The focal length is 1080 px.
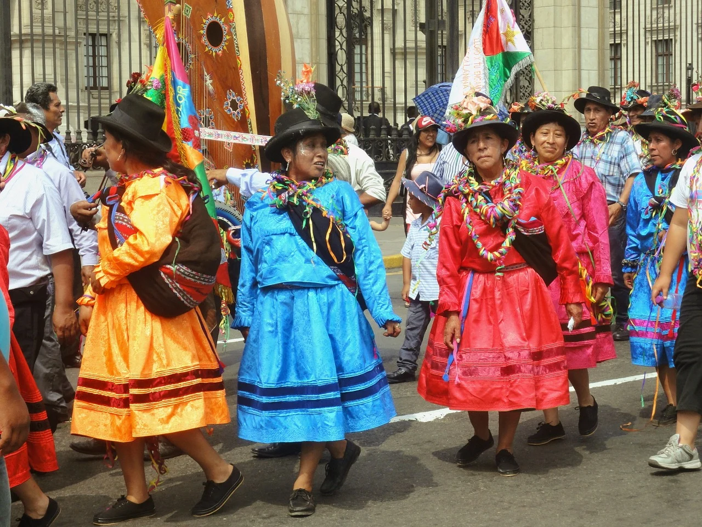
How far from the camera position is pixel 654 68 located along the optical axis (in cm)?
3688

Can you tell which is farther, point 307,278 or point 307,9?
point 307,9

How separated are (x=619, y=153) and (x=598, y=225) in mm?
2706

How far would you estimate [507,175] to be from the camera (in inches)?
213

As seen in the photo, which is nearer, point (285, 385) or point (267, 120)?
point (285, 385)

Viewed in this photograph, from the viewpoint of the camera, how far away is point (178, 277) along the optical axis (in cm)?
462

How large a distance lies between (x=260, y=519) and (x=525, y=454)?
5.46ft

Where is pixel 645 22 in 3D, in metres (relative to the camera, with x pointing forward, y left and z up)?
(22.59, -6.16, 5.05)

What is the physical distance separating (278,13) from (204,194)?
1.77m

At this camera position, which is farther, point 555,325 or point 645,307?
point 645,307

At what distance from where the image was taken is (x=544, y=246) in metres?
5.44

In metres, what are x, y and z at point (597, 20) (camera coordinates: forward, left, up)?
(21.34, -4.88, 4.81)

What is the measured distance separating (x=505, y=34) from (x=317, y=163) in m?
4.56

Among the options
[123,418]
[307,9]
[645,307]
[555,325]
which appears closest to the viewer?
[123,418]

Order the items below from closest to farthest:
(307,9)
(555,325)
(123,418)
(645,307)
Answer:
1. (123,418)
2. (555,325)
3. (645,307)
4. (307,9)

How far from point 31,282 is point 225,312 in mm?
1233

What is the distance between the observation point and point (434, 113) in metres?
9.52

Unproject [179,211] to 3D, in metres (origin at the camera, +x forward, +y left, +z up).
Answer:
(4.69, 0.75, 0.23)

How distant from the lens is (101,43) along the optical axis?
2331cm

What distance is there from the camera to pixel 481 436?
558cm

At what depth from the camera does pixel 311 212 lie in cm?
500

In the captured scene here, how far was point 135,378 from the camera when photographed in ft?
14.9

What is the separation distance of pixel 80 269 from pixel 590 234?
11.3ft
